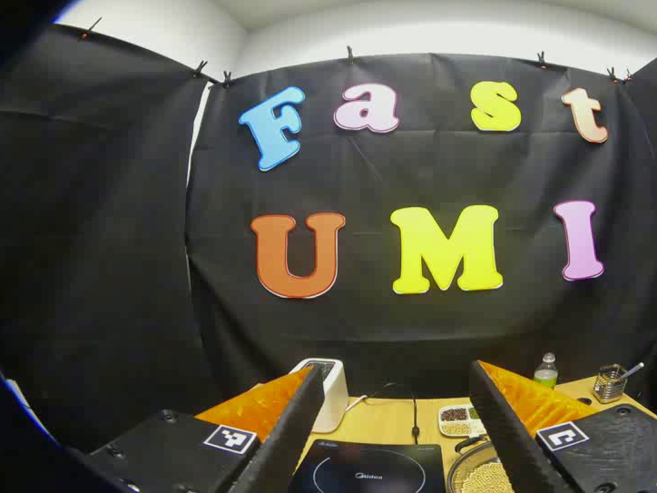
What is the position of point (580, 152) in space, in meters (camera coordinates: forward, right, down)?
(0.643, 0.807, -0.366)

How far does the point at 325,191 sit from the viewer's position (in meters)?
0.854

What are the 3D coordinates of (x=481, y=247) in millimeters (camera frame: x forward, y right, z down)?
(740, 430, 4)

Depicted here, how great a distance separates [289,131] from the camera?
0.893 meters

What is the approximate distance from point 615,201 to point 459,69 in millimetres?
756

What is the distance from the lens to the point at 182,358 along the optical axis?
2.717 ft

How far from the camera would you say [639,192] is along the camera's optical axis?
0.522 metres

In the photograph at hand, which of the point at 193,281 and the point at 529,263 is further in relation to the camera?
the point at 193,281

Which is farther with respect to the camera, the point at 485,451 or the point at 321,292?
the point at 321,292

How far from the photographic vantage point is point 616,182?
1.868 feet

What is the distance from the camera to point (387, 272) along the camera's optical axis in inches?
31.59

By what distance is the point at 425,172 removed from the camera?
787 mm

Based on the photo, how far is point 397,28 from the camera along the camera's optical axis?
874 millimetres

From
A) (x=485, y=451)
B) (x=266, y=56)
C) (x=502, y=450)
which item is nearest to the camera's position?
(x=502, y=450)

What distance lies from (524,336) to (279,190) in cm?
91.4

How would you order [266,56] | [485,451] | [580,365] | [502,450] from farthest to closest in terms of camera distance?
[266,56]
[580,365]
[485,451]
[502,450]

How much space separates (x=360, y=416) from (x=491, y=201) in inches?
30.58

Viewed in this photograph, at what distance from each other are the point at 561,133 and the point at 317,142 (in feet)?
2.688

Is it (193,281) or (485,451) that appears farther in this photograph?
(193,281)

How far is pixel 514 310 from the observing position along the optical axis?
27.68 inches

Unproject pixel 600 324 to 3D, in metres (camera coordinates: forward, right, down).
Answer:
(0.585, 0.834, 0.299)

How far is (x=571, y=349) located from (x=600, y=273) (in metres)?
0.301

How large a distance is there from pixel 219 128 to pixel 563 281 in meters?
1.325
